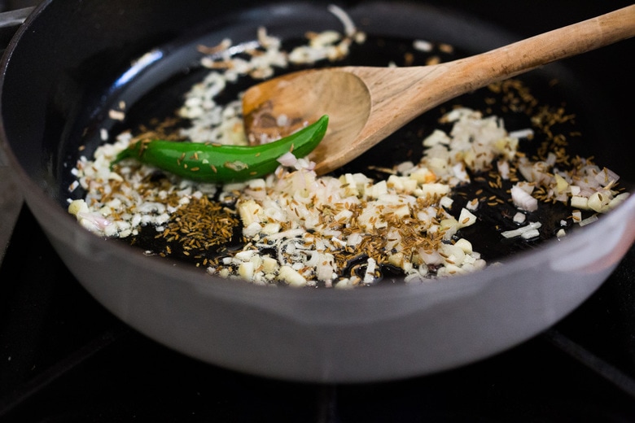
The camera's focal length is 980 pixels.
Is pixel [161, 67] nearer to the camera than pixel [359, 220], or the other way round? Pixel [359, 220].
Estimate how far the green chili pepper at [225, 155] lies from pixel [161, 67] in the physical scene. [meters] Approx. 0.087m.
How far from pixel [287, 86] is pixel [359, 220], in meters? Approx. 0.080m.
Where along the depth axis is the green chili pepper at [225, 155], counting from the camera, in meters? Approx. 0.374m.
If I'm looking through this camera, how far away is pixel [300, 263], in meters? Approx. 0.344m.
